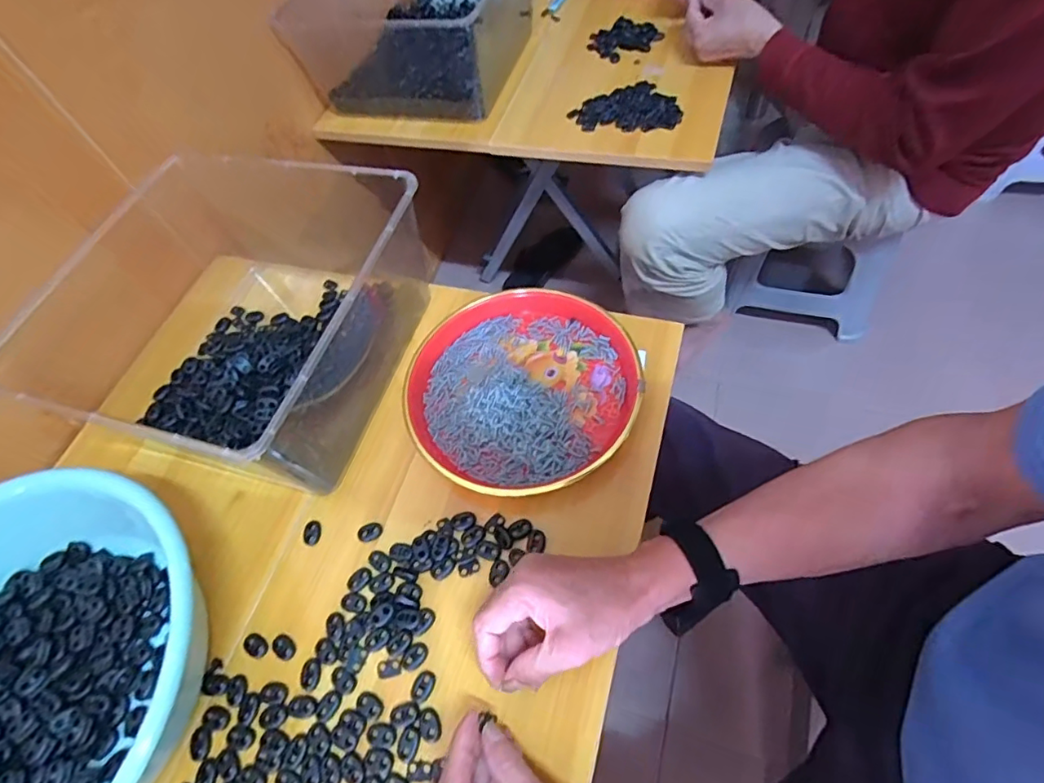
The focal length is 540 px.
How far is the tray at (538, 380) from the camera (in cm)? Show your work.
Edge pixels: (404, 389), (643, 389)
Physical size ≈ 23.4 cm
Size in the image = 643 - 404 = 239 px
Distance from the camera = focal length × physical size / size in the image = 540 × 23.4 / 239 = 52.9 cm
